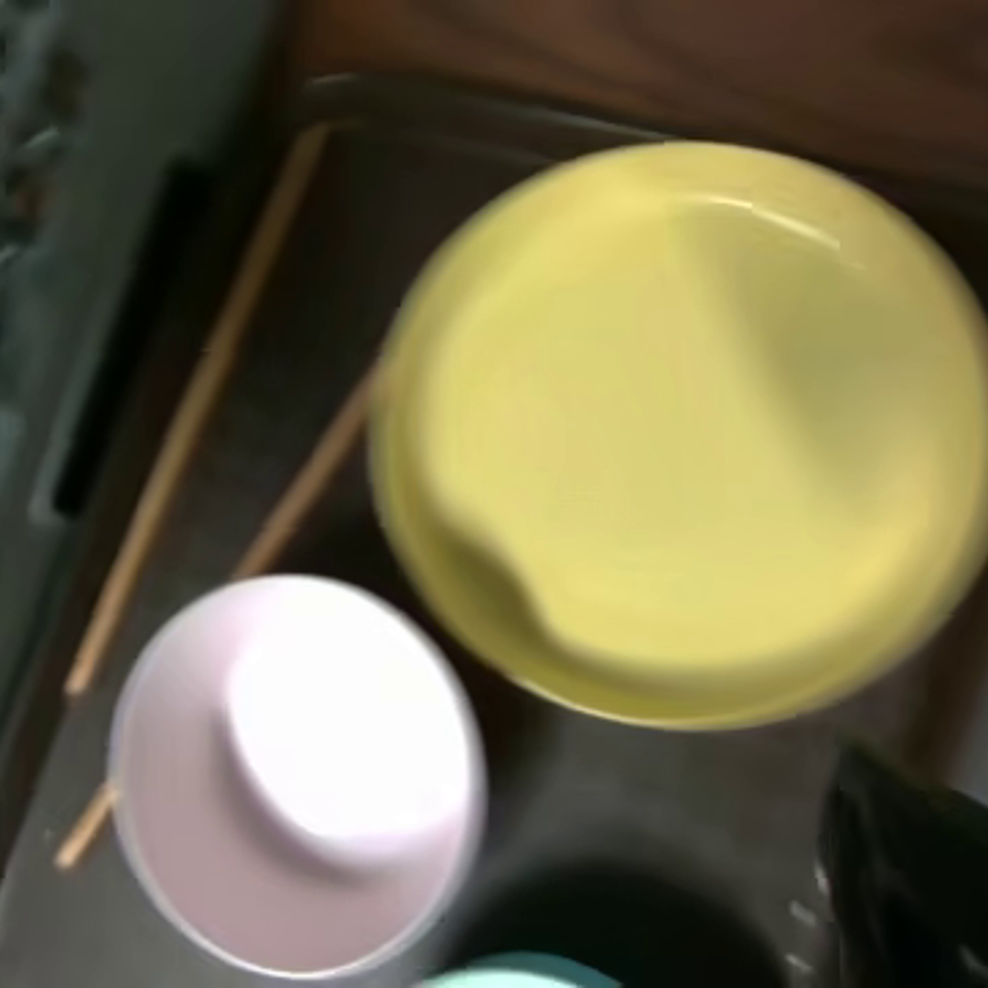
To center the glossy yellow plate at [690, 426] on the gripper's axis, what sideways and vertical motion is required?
Right: 9.7 cm and down: 3.2 cm

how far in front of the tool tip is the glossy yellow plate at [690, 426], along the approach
20.7 cm

